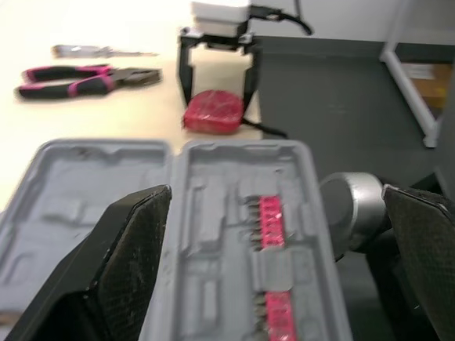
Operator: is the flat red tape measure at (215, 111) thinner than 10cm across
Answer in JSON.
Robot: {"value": true}
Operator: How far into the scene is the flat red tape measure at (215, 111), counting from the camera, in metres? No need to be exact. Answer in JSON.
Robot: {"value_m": 0.32}
